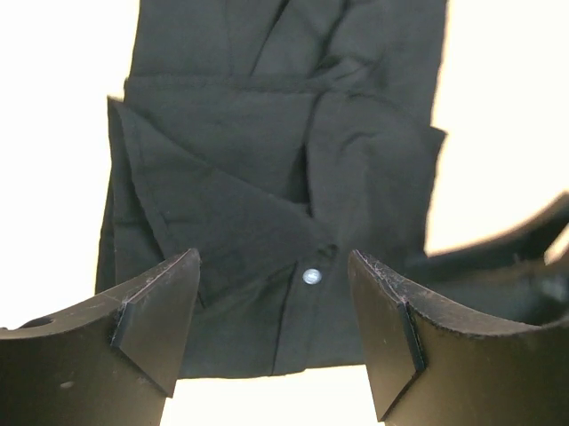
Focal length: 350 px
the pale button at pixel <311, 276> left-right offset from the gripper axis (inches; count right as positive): 1.0
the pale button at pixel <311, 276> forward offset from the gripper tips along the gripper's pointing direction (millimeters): 52
